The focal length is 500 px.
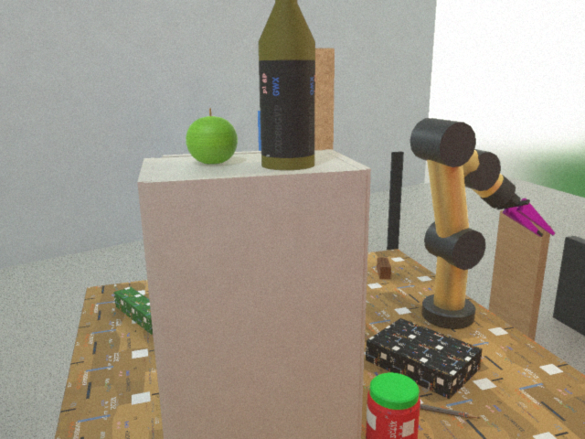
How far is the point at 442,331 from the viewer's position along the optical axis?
3.600 ft

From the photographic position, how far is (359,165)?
2.040 ft

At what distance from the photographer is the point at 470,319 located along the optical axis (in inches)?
43.65

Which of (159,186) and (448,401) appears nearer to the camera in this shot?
(159,186)

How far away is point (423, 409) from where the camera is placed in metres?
0.845

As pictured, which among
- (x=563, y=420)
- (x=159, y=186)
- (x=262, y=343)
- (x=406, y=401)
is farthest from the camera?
(x=563, y=420)

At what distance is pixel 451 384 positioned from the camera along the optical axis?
0.863 metres

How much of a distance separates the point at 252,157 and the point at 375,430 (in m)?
0.423

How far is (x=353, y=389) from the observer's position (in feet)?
2.234

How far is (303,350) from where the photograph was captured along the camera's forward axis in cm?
64.5

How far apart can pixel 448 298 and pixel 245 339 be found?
639 millimetres

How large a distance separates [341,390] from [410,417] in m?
0.106

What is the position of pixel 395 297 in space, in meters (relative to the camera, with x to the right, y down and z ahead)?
(0.262, 0.199, 1.261)

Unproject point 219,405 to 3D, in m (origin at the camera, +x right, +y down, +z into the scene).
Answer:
(-0.094, 0.240, 0.639)

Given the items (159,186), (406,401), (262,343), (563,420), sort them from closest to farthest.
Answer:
1. (159,186)
2. (262,343)
3. (406,401)
4. (563,420)

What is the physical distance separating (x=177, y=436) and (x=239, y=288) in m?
0.216

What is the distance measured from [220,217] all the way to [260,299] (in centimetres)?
11.7

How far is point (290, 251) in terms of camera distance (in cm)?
60.1

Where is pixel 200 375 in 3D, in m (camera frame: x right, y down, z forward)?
(-0.115, 0.195, 0.620)

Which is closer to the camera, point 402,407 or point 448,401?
point 402,407

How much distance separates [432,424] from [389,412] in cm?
17.2

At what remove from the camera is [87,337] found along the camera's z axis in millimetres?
1089

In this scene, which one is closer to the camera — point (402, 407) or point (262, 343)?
point (262, 343)
